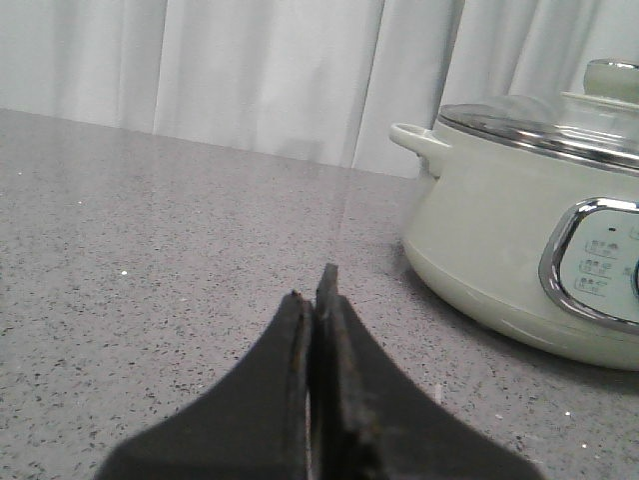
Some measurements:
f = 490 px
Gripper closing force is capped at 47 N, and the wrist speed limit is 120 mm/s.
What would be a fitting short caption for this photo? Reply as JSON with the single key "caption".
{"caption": "A pale green cooker with a clear lid on a speckled grey countertop"}
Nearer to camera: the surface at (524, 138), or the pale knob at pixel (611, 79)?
The surface at (524, 138).
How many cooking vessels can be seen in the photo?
Just one
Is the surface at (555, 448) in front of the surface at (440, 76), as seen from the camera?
Yep.
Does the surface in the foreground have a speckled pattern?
Yes, it does
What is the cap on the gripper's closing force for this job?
The gripper's closing force is capped at 47 N.
